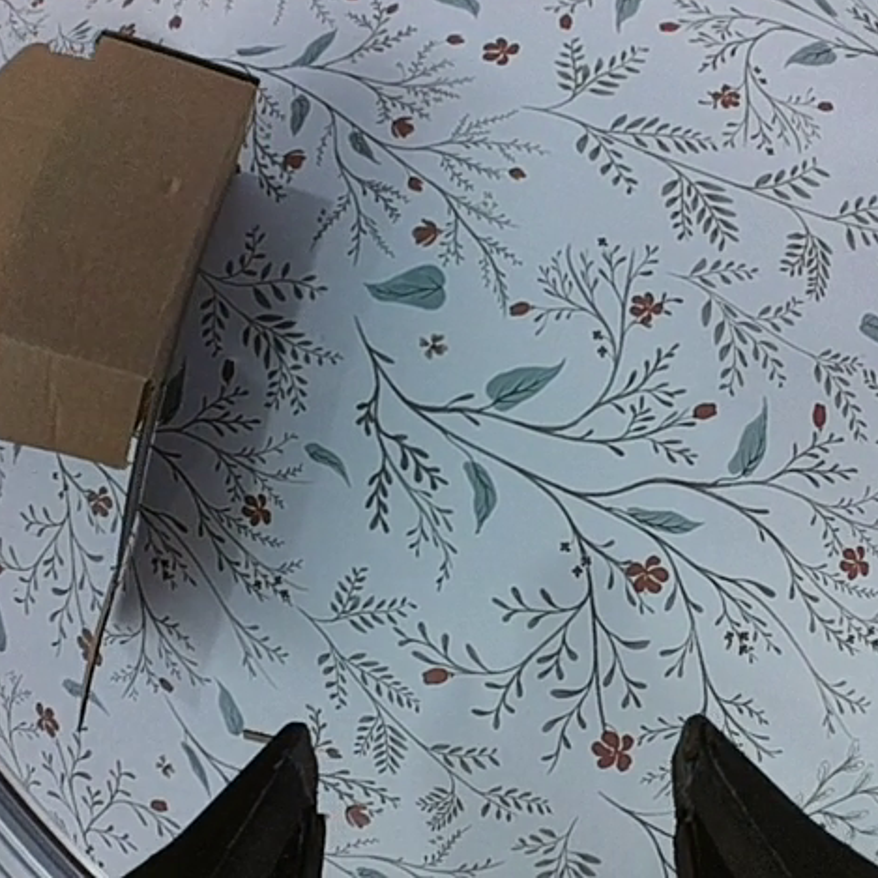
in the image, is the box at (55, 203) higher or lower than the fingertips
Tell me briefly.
In the image, the box at (55, 203) appears higher than the fingertips.
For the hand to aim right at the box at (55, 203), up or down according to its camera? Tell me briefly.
In the picture, up.
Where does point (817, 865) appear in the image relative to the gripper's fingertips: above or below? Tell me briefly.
Point (817, 865) appears below the gripper's fingertips in the image.
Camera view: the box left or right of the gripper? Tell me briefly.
For the box, it's left.
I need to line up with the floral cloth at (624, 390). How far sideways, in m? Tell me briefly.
Roughly 0.053 m to the right.
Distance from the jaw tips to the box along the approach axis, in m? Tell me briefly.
Approx. 0.109 m.
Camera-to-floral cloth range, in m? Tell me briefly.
Its depth is about 0.248 m.
